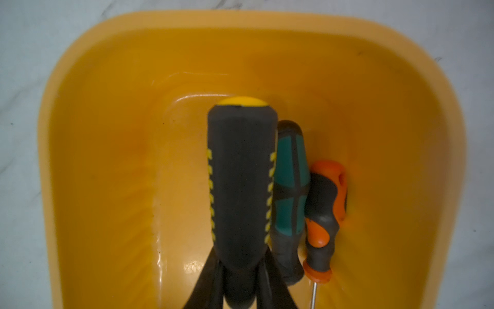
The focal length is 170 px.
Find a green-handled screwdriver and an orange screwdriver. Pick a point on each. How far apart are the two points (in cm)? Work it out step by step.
Green-handled screwdriver: pixel (292, 175), depth ≈ 9.7 cm
Orange screwdriver: pixel (326, 197), depth ≈ 10.2 cm
Gap across the image ≈ 2.6 cm
Depth gap = 10.2 − 9.7 = 0.5 cm
Distance = √(gap across the image² + depth gap²) = √(2.6² + 0.5²) = 2.6 cm
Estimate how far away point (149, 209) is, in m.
0.135
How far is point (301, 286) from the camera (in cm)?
13.7
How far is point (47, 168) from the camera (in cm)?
7.3
